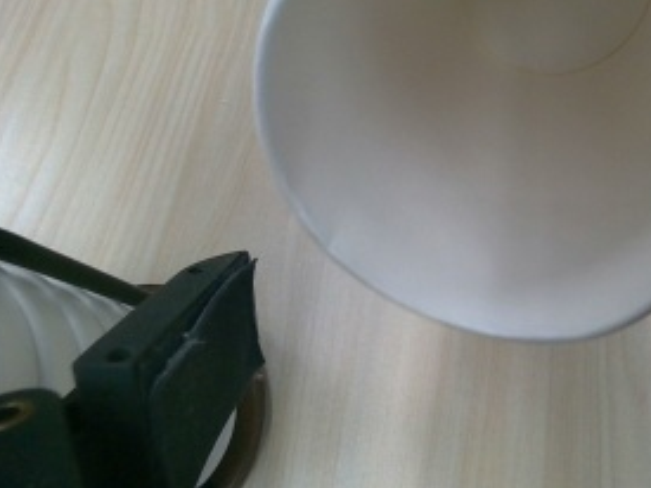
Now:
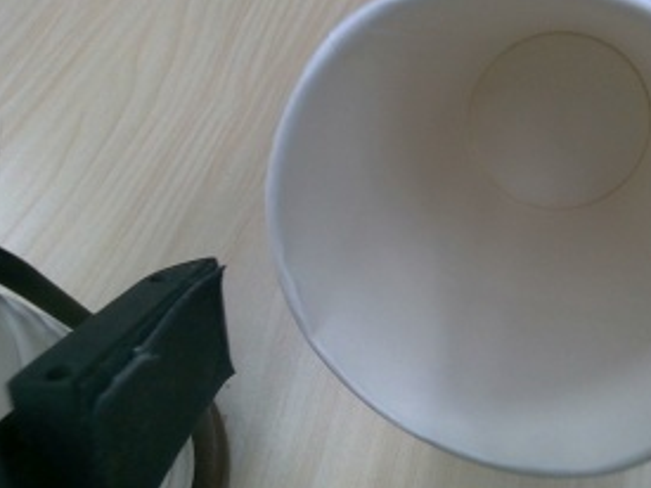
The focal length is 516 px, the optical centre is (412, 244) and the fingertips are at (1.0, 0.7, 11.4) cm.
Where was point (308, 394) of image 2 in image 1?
[334, 315]
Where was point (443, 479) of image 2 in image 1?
[473, 382]
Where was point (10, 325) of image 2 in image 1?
[13, 294]
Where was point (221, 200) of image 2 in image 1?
[221, 132]
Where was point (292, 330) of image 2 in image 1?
[311, 254]
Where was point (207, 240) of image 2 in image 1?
[213, 175]
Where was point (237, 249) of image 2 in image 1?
[245, 179]
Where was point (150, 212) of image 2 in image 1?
[153, 154]
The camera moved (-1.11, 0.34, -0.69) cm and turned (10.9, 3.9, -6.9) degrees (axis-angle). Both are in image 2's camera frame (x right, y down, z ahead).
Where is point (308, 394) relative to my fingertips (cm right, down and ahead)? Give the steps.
Match in image 1: (334, 315)
Lens distortion: small
Without the rotation = (334, 315) rotated by (-10.9, -3.9, 6.9) degrees = (279, 408)
Disparity in x = 279 − 308 = -29 px
Pixels from centre = 279 − 412 = -133 px
Depth = (focal length × move right − pixels from centre × move ahead) ÷ disparity = (516 × (-1.11) − (-133) × (-0.69)) ÷ (-29) = (-572.76 − 91.77) ÷ (-29) = -664.53 ÷ (-29) = 22.9 cm
Right of the camera = (x − centre x) × depth ÷ focal length = (308 − 412) × 22.9 ÷ 516 = -4.6 cm
Down from the camera = (y − centre y) × depth ÷ focal length = (394 − 244) × 22.9 ÷ 516 = 6.7 cm
Offset = (right, down, depth) − fingertips = (-4.6, 6.7, 22.9) − (1.0, 0.7, 11.4) = (-5.6, 6.0, 11.5) cm
Between the fingers? no
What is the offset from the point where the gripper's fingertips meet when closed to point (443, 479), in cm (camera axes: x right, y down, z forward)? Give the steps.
Match in image 1: (473, 382)
Lens distortion: small
Without the rotation = (473, 382) rotated by (-10.9, -3.9, 6.9) degrees = (416, 498)
Disparity in x = 416 − 443 = -27 px
Pixels from centre = 416 − 412 = 4 px
Depth = (focal length × move right − pixels from centre × move ahead) ÷ disparity = (516 × (-1.11) − 4 × (-0.69)) ÷ (-27) = (-572.76 − (-2.76)) ÷ (-27) = -570 ÷ (-27) = 21.1 cm
Right of the camera = (x − centre x) × depth ÷ focal length = (443 − 412) × 21.1 ÷ 516 = 1.3 cm
Down from the camera = (y − centre y) × depth ÷ focal length = (479 − 244) × 21.1 ÷ 516 = 9.6 cm
Offset = (right, down, depth) − fingertips = (1.3, 9.6, 21.1) − (1.0, 0.7, 11.4) = (0.3, 8.9, 9.7) cm
Between the fingers? no
